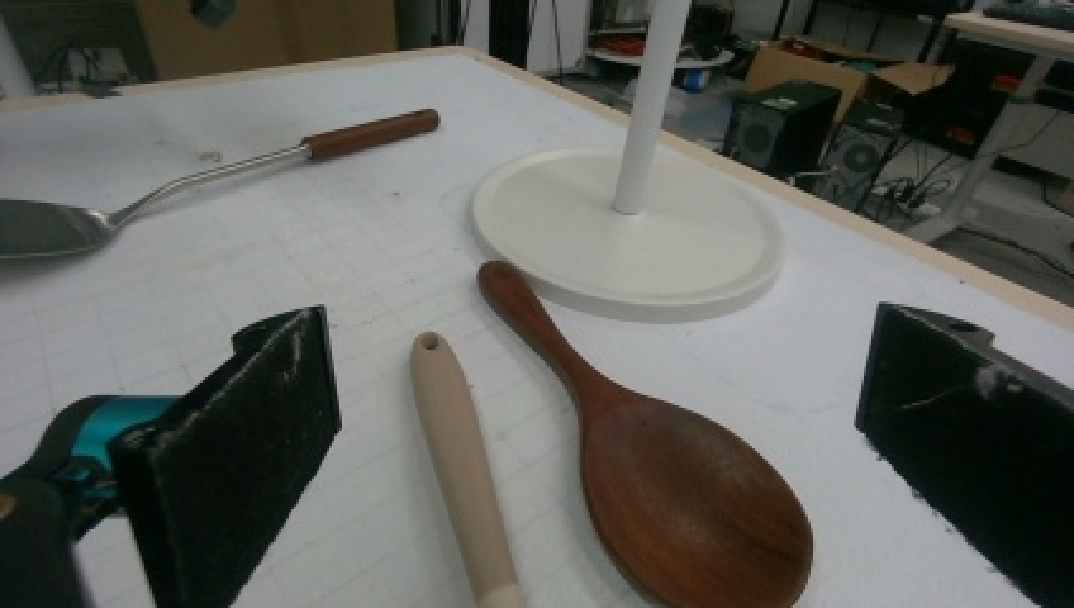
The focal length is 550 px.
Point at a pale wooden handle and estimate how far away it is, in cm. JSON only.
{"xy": [459, 462], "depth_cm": 20.3}
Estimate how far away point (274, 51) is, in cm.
171.0
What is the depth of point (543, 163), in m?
0.42
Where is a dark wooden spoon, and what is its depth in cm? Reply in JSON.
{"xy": [657, 487], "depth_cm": 20.0}
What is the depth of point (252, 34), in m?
1.65
